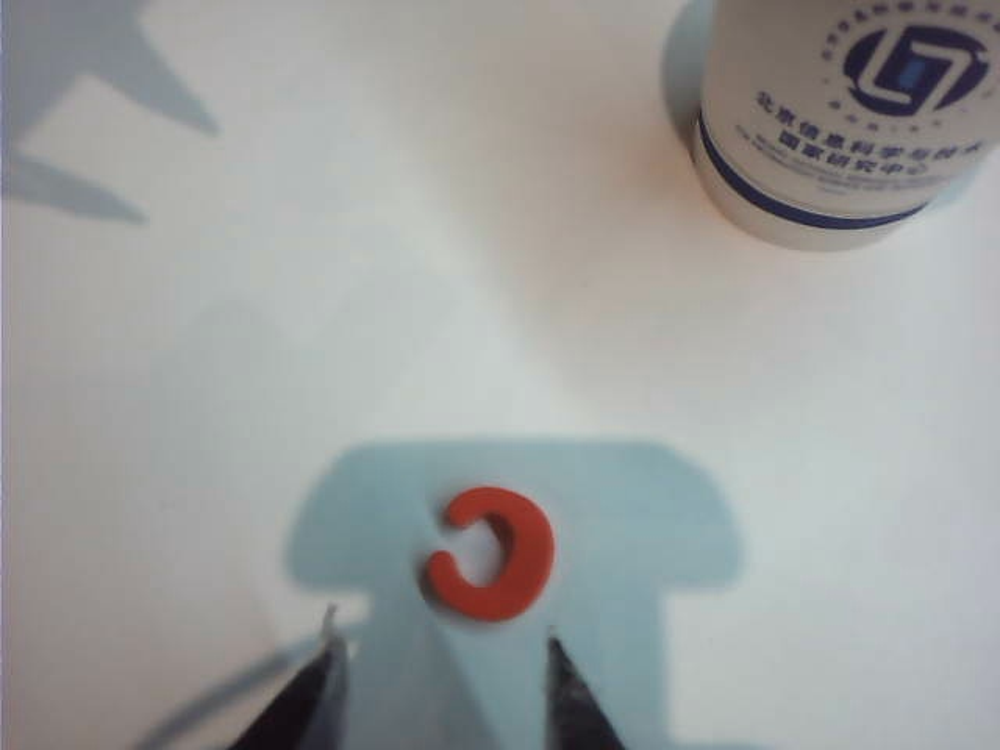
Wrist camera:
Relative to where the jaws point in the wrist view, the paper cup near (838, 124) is 0.056 m up.
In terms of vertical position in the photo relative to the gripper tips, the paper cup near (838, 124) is further up.
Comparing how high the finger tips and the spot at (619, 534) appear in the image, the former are lower.
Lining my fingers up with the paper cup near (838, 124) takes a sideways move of 0.061 m to the right.
